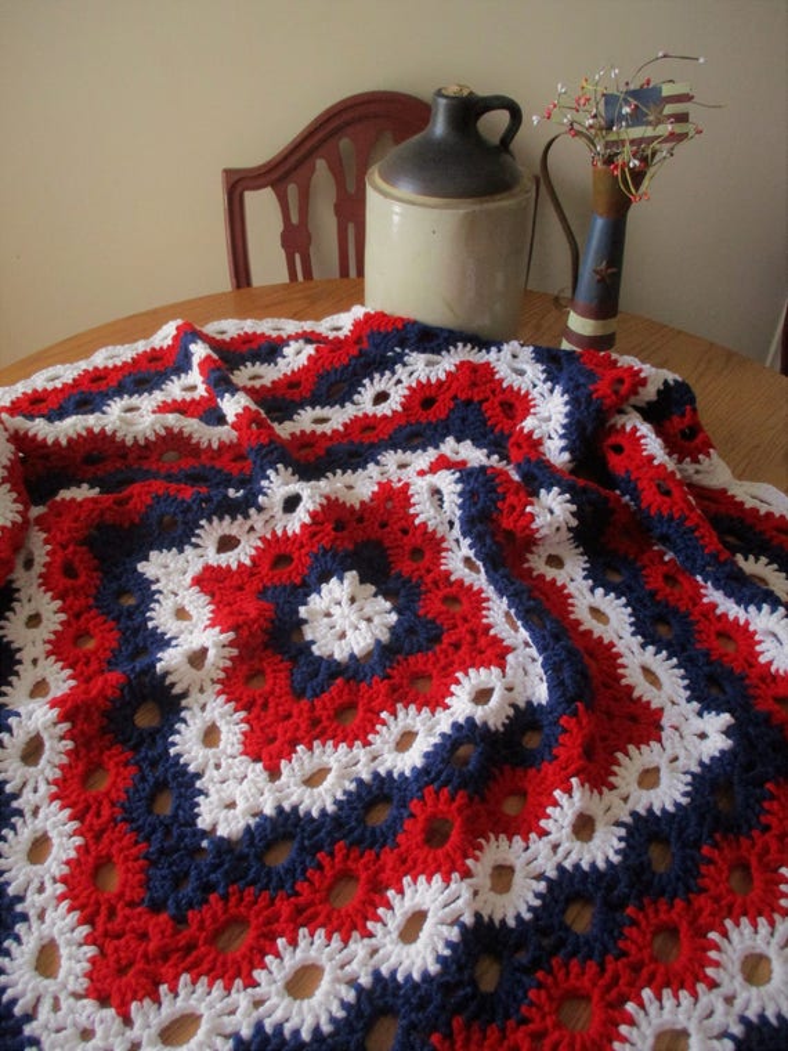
Measured point to point, the brown glazed jug top at [456, 150] and the dried flower arrangement at [628, 121] are 0.19 metres apart.
Behind the ceramic jug at [451, 220], at a greater camera distance, sits the wooden chair at [297, 172], by 0.54 metres.
Of the two, pixel [284, 43] and the dried flower arrangement at [628, 121], the one nearest the camera is the dried flower arrangement at [628, 121].
